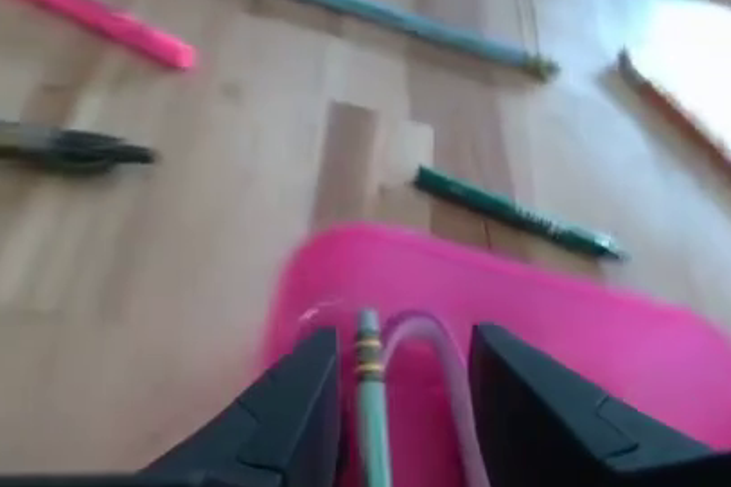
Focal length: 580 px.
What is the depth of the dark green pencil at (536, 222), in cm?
22.6
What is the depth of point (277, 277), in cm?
18.7
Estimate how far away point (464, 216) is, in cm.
22.0
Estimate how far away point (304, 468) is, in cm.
6.7
